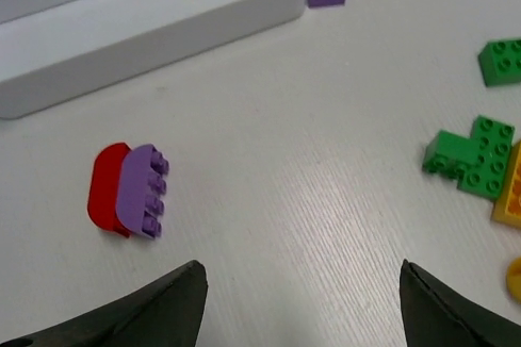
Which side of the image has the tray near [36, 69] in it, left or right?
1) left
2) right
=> 1)
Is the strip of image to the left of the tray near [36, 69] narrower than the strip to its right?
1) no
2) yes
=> 2)
